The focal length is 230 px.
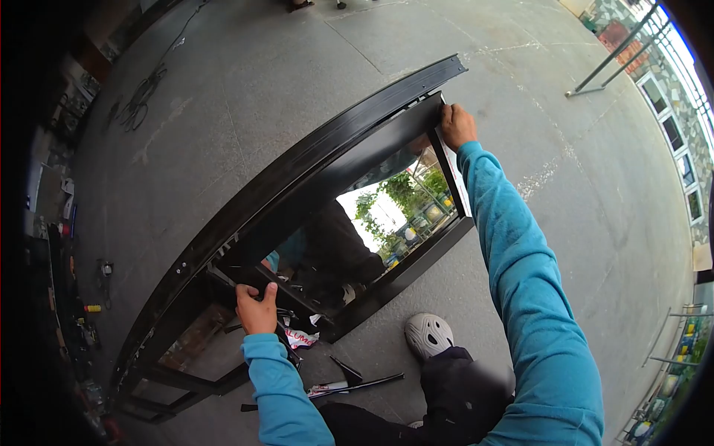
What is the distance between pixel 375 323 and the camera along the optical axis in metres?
0.602

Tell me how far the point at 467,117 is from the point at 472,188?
14.9 cm

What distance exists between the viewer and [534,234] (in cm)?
24.2

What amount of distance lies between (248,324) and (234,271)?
109 mm

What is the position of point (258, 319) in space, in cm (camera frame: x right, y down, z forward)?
(-20.3, 17.0, 32.4)

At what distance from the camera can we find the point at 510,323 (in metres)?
0.206

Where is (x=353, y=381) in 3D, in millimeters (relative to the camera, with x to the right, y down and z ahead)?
(-73, 481, 553)

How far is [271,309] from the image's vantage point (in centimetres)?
35.2

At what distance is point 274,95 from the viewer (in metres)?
0.735

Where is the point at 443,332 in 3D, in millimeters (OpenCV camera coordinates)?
(181, 311, 559)

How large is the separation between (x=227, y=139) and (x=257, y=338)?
0.743 m

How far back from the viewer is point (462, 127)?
37.8 centimetres

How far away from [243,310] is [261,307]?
34 millimetres

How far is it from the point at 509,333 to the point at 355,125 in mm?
329

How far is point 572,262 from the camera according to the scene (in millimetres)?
637

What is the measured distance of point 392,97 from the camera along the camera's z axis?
305 millimetres

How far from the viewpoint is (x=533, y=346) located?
16.2cm
